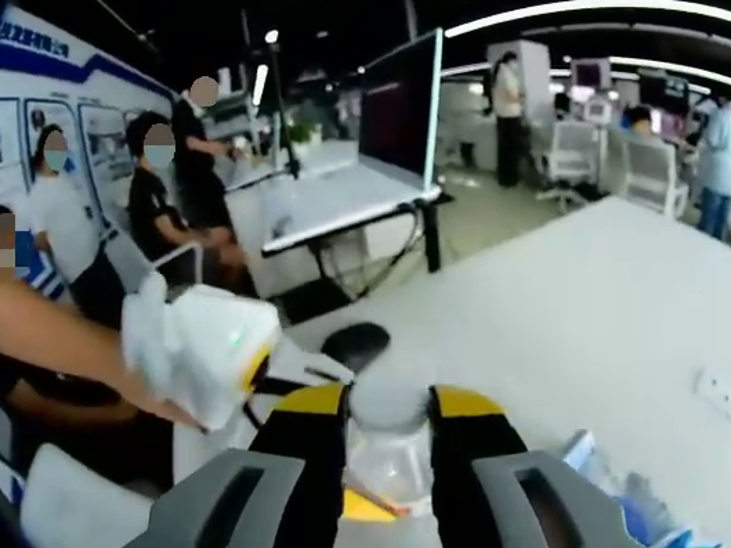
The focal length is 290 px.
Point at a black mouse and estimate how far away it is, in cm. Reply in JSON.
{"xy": [355, 342], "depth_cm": 34.4}
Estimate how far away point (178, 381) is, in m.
0.097
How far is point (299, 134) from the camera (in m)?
2.501
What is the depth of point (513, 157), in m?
2.968
